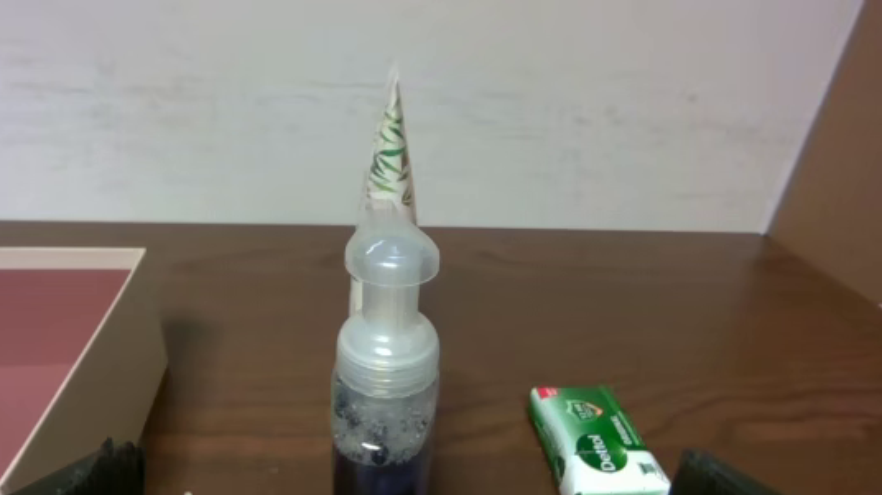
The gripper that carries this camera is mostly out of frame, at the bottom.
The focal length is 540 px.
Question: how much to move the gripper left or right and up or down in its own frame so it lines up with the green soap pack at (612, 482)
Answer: Right by 4.3 inches and down by 5.4 inches.

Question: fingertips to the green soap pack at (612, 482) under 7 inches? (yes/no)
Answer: No.

